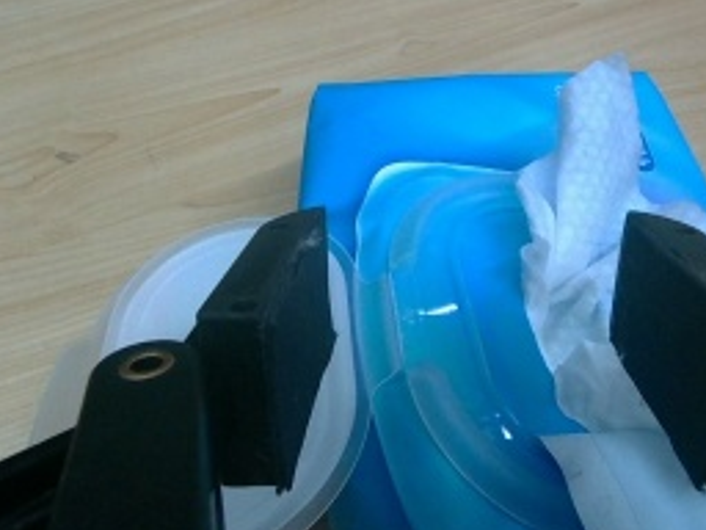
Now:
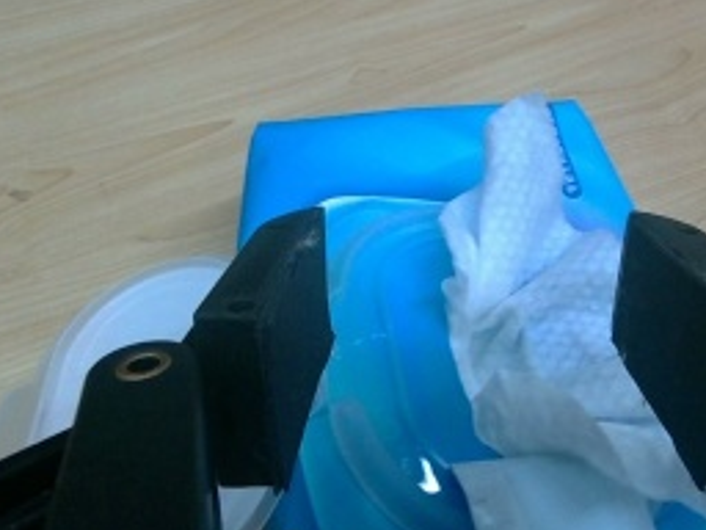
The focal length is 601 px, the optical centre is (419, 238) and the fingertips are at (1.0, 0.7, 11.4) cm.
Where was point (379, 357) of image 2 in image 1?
[456, 323]
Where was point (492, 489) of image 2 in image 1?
[586, 464]
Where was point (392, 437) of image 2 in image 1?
[475, 405]
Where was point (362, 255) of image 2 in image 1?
[432, 220]
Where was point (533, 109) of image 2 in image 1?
[614, 72]
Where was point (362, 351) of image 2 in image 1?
[439, 317]
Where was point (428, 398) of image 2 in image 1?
[509, 367]
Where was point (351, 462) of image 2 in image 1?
[432, 430]
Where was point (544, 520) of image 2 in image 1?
[644, 498]
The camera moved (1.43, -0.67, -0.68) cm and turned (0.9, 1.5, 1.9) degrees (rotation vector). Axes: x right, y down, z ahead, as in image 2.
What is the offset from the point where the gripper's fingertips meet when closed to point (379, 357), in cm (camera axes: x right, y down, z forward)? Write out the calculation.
Match in image 1: (456, 323)
Lens distortion: small
Without the rotation = (456, 323) rotated by (-0.9, -1.5, -1.9) degrees = (443, 332)
Shift in x = 443 - 379 = 64 px
Pixels from centre = 443 - 419 = 24 px
Depth = (focal length × move right - pixels from centre × move ahead) / shift = (601 × 1.43 - 24 × (-0.68)) / 64 = (859.43 - (-16.32)) / 64 = 875.75 / 64 = 13.7 cm
Right of the camera = (x - centre x) × depth / focal length = (379 - 419) × 13.7 / 601 = -0.9 cm
Down from the camera = (y - centre y) × depth / focal length = (357 - 238) × 13.7 / 601 = 2.7 cm
Offset = (right, down, depth) - fingertips = (-0.9, 2.7, 13.7) - (1.0, 0.7, 11.4) = (-1.9, 2.0, 2.3) cm
Between the fingers? no
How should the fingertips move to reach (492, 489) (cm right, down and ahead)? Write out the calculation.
Match in image 1: (586, 464)
Lens distortion: small
Without the rotation = (586, 464) rotated by (-0.9, -1.5, -1.9) degrees = (578, 468)
Shift in x = 578 - 492 = 86 px
Pixels from centre = 578 - 419 = 159 px
Depth = (focal length × move right - pixels from centre × move ahead) / shift = (601 × 1.43 - 159 × (-0.68)) / 86 = (859.43 - (-108.12)) / 86 = 967.55 / 86 = 11.3 cm
Right of the camera = (x - centre x) × depth / focal length = (492 - 419) × 11.3 / 601 = 1.4 cm
Down from the camera = (y - centre y) × depth / focal length = (489 - 238) × 11.3 / 601 = 4.7 cm
Offset = (right, down, depth) - fingertips = (1.4, 4.7, 11.3) - (1.0, 0.7, 11.4) = (0.4, 4.0, -0.1) cm
Between the fingers? no
